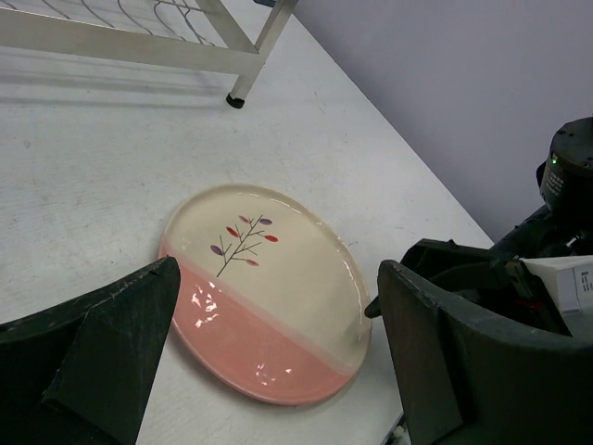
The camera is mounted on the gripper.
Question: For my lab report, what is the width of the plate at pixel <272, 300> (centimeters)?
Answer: Around 21.1 cm, I'd say.

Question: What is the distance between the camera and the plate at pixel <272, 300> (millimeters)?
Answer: Looks like 320 mm.

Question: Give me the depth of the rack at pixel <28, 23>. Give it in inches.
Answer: Around 10.3 in.

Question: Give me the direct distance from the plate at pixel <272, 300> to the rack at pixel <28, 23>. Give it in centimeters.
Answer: Approximately 28.1 cm.

